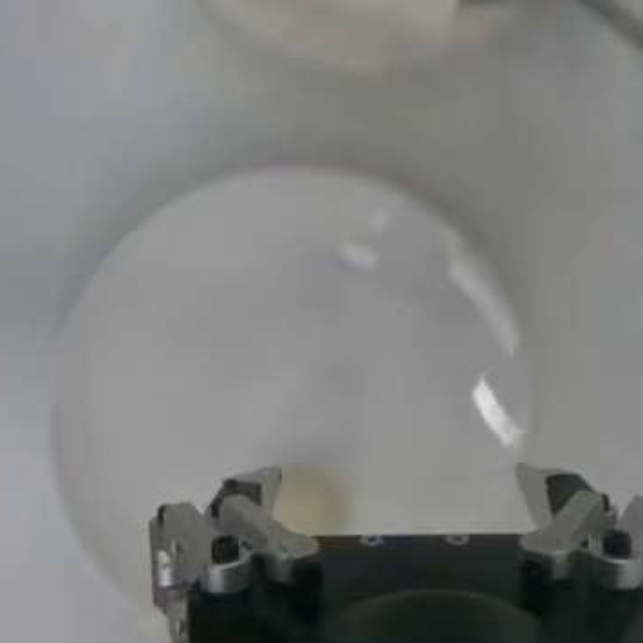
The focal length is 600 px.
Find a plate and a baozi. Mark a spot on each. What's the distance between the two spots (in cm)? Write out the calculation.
Plate: pixel (295, 342), depth ≈ 39.5 cm
Baozi: pixel (309, 493), depth ≈ 40.7 cm
Difference in the image plane ≈ 10.4 cm
Depth difference = 40.7 - 39.5 = 1.2 cm
Total distance = sqrt(difference in the image plane^2 + depth difference^2) = sqrt(10.4^2 + 1.2^2) = 10.5 cm
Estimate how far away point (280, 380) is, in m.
0.40
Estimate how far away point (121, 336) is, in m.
0.36
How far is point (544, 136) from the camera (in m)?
0.43
